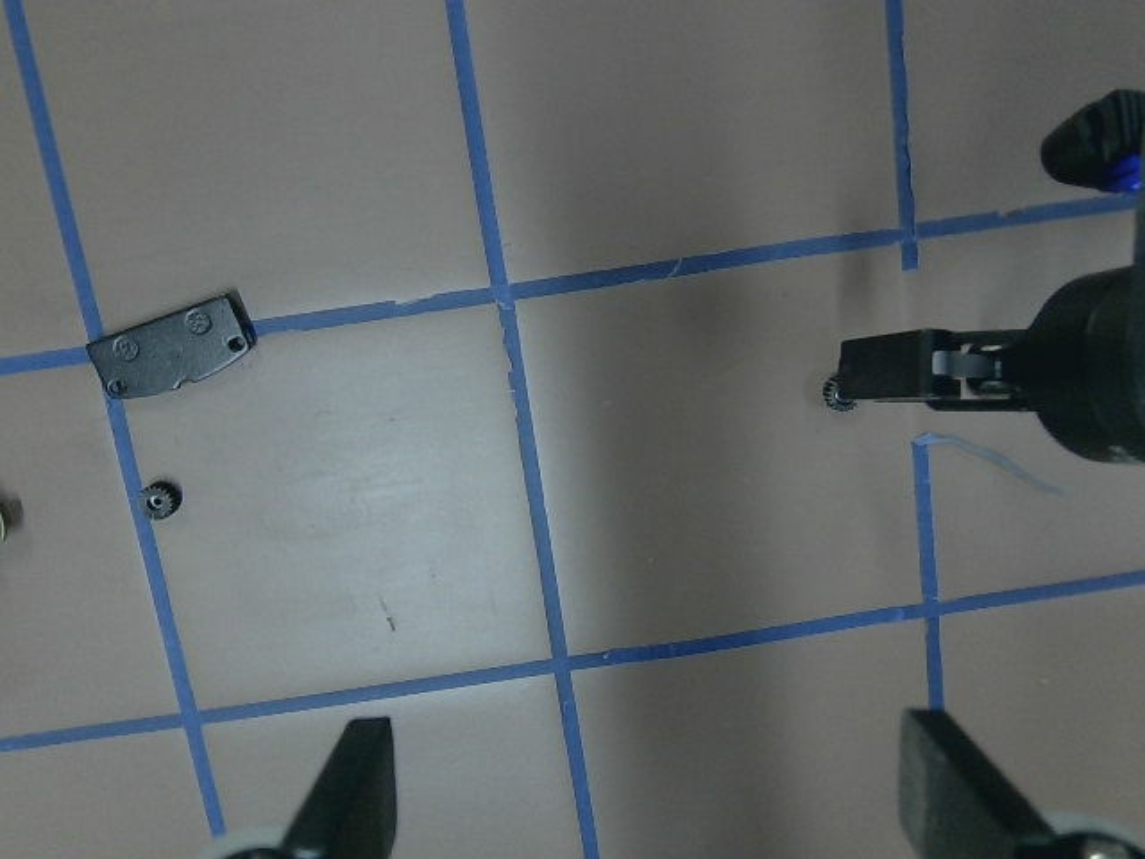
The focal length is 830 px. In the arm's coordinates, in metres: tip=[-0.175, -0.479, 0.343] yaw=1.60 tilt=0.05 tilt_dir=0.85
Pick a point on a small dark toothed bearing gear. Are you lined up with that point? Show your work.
Small dark toothed bearing gear: at (161, 500)
Spot straight below the gripper: (582, 444)
Offset right in the picture: about -0.254 m
Offset up in the picture: about -0.026 m
Picture right, in the arm's axes = (cos(yaw), sin(yaw)) = (cos(1.60), sin(1.60)) = (-0.029, 1.000)
Picture up, in the arm's axes = (-sin(yaw), cos(yaw)) = (-1.000, -0.029)
Move = offset right * picture right + offset up * picture up = -0.254 * (-0.029, 1.000) + (-0.026) * (-1.000, -0.029) = (0.033, -0.253) m
Goal = tip + move = (-0.175, -0.479) + (0.033, -0.253) = (-0.142, -0.732) m
Length of the move = sqrt(0.033^2 + (-0.253)^2) = 0.255 m
Lined up (within 0.02 m)? 0.255 >= 0.02, so no
